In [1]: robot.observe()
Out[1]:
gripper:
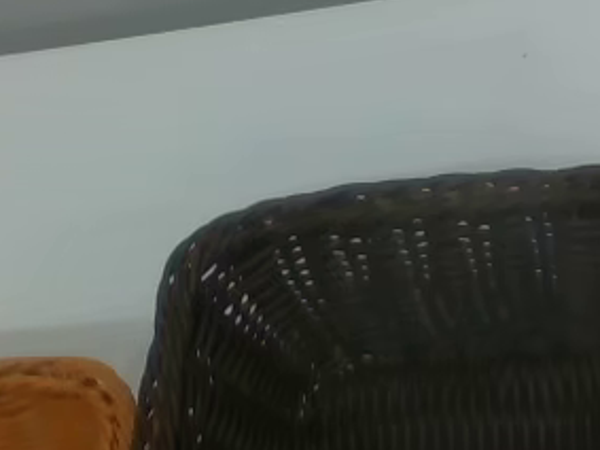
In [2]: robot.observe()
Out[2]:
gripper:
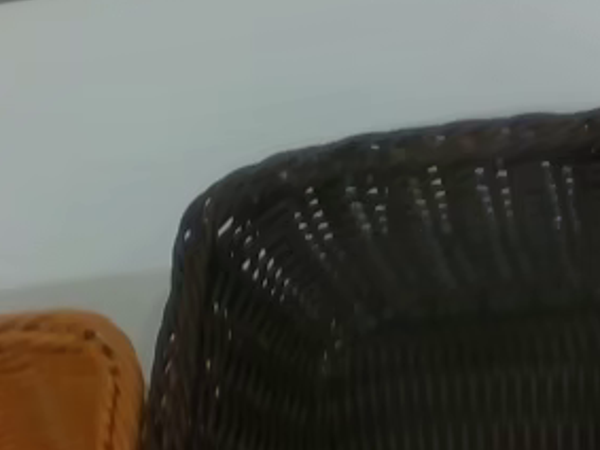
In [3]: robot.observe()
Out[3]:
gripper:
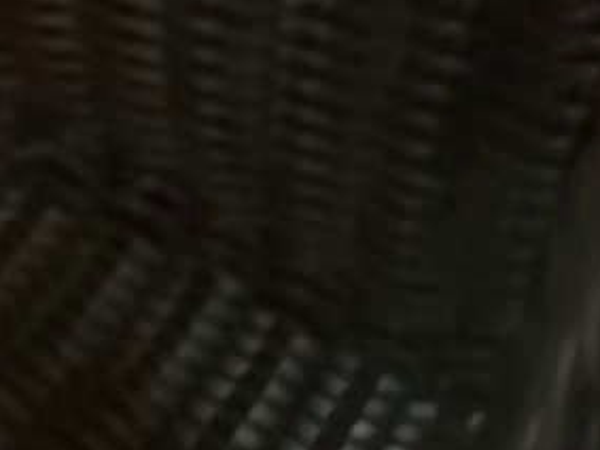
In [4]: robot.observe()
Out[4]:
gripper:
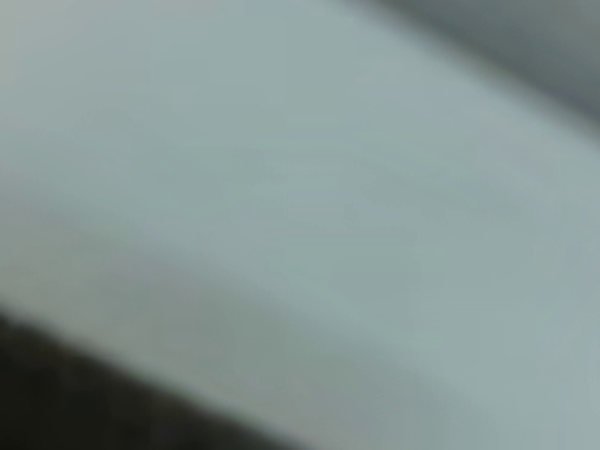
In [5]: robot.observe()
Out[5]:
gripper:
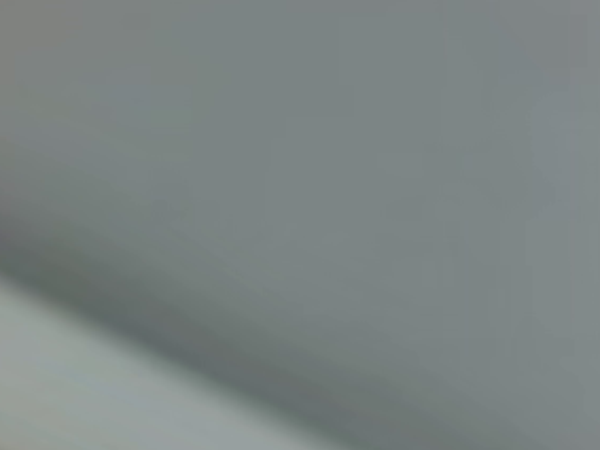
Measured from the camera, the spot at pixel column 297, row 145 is 33.6 inches away.
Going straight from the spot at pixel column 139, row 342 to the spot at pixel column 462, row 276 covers 11.2 inches.
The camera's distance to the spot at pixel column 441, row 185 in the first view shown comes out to 18.8 inches.
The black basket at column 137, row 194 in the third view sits 12.0 inches from the camera.
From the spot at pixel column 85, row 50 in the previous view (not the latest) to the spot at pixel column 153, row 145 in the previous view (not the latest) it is 2.7 inches.
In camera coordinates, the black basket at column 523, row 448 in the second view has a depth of 19.4 inches.
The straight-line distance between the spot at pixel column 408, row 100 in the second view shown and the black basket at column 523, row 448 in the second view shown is 7.3 inches.
